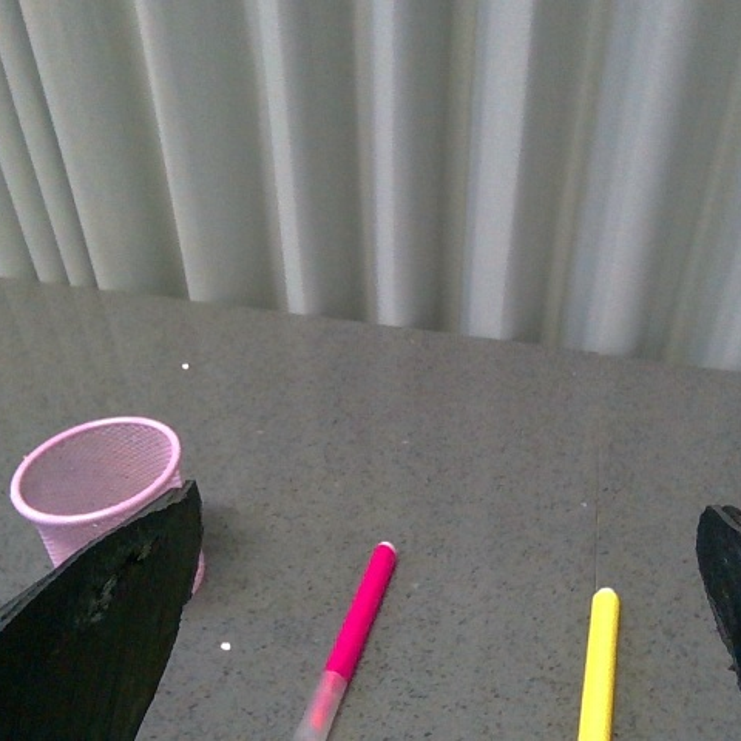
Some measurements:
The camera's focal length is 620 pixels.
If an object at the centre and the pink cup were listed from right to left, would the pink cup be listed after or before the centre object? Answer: After.
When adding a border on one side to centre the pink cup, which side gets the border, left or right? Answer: Left.
